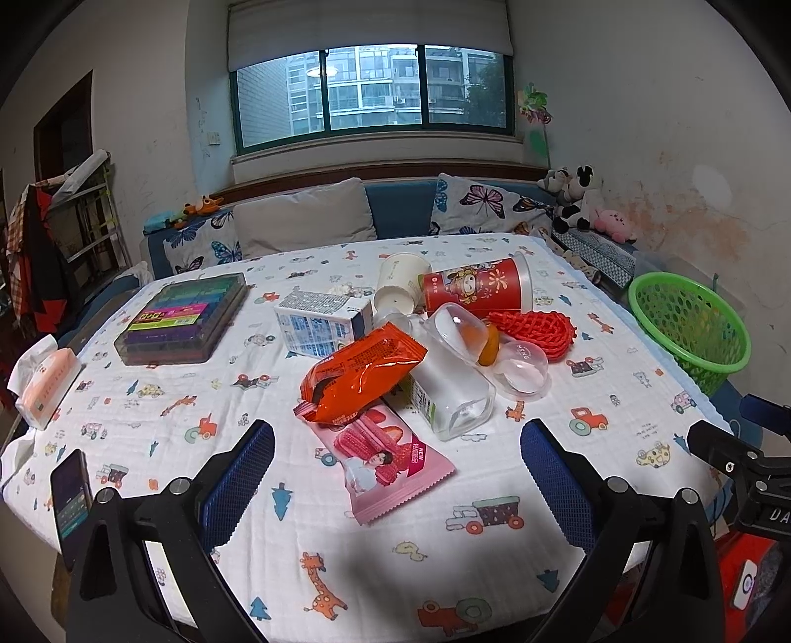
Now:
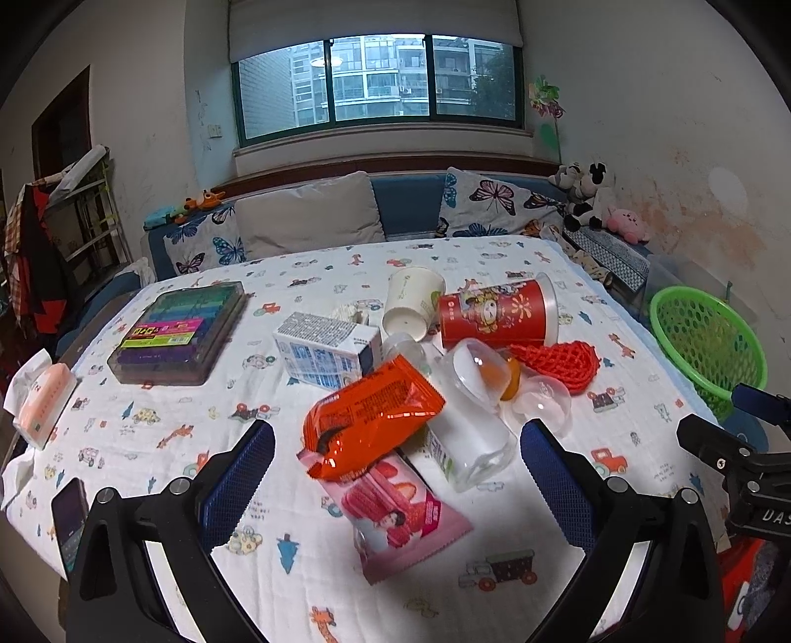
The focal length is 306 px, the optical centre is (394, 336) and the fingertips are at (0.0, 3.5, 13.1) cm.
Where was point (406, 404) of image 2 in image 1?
[393, 356]
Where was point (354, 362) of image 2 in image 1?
[347, 327]
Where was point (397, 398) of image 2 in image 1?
[385, 352]
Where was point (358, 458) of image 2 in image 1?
[350, 403]
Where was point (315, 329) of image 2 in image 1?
[312, 302]
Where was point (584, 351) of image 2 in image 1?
[559, 319]
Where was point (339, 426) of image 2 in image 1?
[333, 376]
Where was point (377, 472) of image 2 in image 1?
[367, 418]
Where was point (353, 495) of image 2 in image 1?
[345, 437]
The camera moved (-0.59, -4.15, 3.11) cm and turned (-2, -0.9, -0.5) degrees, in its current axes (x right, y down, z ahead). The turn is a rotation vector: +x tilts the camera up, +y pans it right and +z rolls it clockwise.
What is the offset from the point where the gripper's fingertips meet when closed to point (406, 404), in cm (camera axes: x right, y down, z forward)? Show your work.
In image 1: (393, 356)
Lens distortion: small
Without the rotation = (393, 356) rotated by (2, 0.9, 0.5) degrees = (398, 345)
Parallax in y = 345 - 404 = -59 px
Pixels from centre = 345 - 336 = 9 px
Depth = (focal length * move down - pixels from centre * move ahead) / parallax = (306 * (-4.15) - 9 * 3.11) / (-59) = (-1269.9 - 27.99) / (-59) = -1297.89 / (-59) = 22.0 cm
Right of the camera = (x - centre x) * depth / focal length = (406 - 394) * 22.0 / 306 = 0.9 cm
Down from the camera = (y - centre y) * depth / focal length = (404 - 336) * 22.0 / 306 = 4.9 cm
Offset = (right, down, depth) - fingertips = (0.9, 4.9, 22.0) - (0.0, 3.5, 13.1) = (0.9, 1.4, 8.9) cm
Between the fingers? no
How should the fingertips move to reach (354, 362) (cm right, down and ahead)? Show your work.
In image 1: (347, 327)
Lens distortion: small
Without the rotation = (347, 327) rotated by (2, 0.9, 0.5) degrees = (352, 316)
Parallax in y = 316 - 362 = -46 px
Pixels from centre = 316 - 336 = -20 px
Depth = (focal length * move down - pixels from centre * move ahead) / parallax = (306 * (-4.15) - (-20) * 3.11) / (-46) = (-1269.9 - (-62.2)) / (-46) = -1207.7 / (-46) = 26.3 cm
Right of the camera = (x - centre x) * depth / focal length = (354 - 394) * 26.3 / 306 = -3.4 cm
Down from the camera = (y - centre y) * depth / focal length = (362 - 336) * 26.3 / 306 = 2.2 cm
Offset = (right, down, depth) - fingertips = (-3.4, 2.2, 26.3) - (0.0, 3.5, 13.1) = (-3.4, -1.3, 13.2) cm
Between the fingers? no
